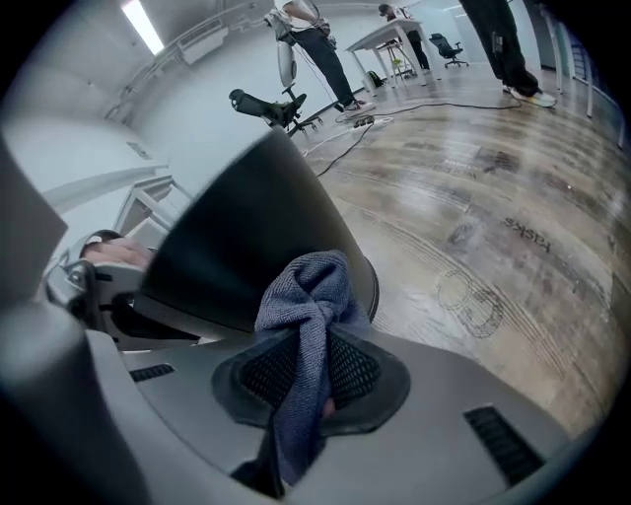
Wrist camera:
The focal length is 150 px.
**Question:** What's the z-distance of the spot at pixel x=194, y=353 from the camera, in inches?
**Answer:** Approx. 1.8 in

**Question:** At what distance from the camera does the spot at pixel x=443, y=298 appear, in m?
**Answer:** Approx. 0.170 m

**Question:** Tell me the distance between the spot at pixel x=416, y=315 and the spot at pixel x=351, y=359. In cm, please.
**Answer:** Approx. 17.2 cm

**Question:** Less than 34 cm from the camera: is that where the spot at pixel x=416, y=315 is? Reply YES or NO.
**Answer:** YES

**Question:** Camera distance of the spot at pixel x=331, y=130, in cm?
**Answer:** Approx. 107.0 cm

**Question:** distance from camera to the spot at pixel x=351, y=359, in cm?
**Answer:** Approx. 7.1 cm

